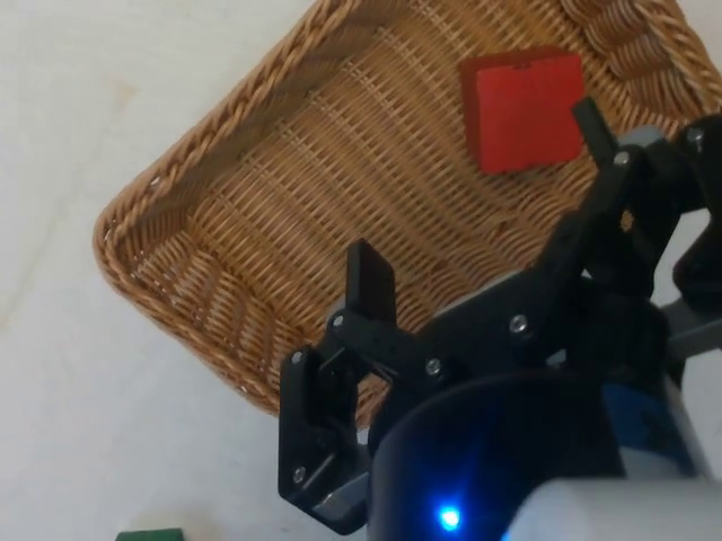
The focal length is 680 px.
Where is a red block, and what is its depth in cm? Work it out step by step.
Pixel: (521, 108)
Edge pixels: (518, 51), (531, 165)
Size in pixels = √((531 − 518)² + (165 − 51)²) = 115 px
Real size ≈ 5.9 cm
Depth = focal length × real size ÷ size in pixels = 680 × 5.9 ÷ 115 = 34.9 cm
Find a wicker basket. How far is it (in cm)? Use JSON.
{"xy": [170, 191], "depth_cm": 35.4}
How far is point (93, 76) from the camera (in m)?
0.39
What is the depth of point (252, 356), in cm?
40.4
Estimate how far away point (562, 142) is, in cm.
33.2
